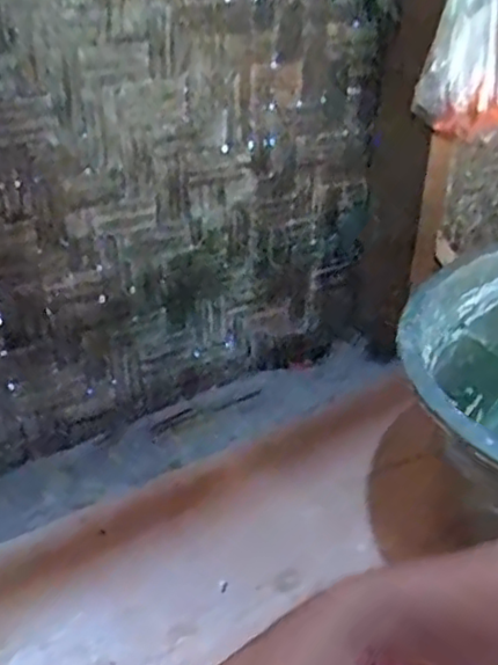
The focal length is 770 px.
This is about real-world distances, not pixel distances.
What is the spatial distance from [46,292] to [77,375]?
110 mm

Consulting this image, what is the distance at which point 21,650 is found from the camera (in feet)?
1.800

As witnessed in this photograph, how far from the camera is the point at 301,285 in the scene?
1028 millimetres

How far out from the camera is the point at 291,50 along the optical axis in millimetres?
881

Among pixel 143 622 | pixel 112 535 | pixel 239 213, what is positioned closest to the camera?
pixel 143 622

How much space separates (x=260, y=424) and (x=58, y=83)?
42.9 centimetres

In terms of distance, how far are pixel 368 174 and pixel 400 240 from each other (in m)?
0.096

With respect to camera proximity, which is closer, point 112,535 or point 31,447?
point 112,535

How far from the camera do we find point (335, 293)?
1066 millimetres

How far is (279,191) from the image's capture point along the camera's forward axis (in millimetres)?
942

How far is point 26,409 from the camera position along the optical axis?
86.8cm

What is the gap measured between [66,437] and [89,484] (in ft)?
0.232

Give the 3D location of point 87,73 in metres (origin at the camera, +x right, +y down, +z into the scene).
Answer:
(-0.150, -0.239, 0.755)

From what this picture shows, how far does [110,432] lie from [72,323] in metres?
0.146

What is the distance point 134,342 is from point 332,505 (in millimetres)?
331

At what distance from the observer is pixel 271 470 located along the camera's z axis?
2.508 ft

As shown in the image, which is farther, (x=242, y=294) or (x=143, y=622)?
(x=242, y=294)

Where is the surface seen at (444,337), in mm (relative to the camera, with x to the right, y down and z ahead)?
(176, 6, 695)

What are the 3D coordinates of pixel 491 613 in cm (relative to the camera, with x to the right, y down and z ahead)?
(10.8, 12.5, 33.1)

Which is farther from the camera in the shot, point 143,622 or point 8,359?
point 8,359

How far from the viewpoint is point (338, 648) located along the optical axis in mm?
292

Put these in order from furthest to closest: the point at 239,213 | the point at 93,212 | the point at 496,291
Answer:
the point at 239,213
the point at 93,212
the point at 496,291

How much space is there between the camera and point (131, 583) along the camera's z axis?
61.8 cm
